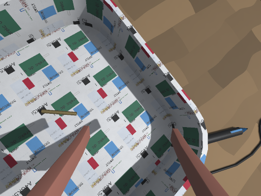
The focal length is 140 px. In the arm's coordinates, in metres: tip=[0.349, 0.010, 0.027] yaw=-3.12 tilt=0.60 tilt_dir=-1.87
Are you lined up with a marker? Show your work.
Marker: at (225, 134)
Going straight down, the gripper lands at: (116, 128)
Gap right in the image ≈ 0.198 m
Gap up in the image ≈ -0.005 m
Image right, in the arm's axes = (cos(yaw), sin(yaw)) = (cos(-3.12), sin(-3.12)) = (-1.000, -0.022)
Image up, in the arm's axes = (-sin(yaw), cos(yaw)) = (0.022, -1.000)
Move = gap right · image right + gap up · image up = 0.198 · (-1.000, -0.022) + (-0.005) · (0.022, -1.000) = (-0.198, 0.001) m
New position = tip + move = (0.349, 0.010) + (-0.198, 0.001) = (0.151, 0.011) m
Distance to move = √((-0.198)² + 0.001²) = 0.198 m
Lined up (within 0.02 m)? 0.198 ≥ 0.02, so no
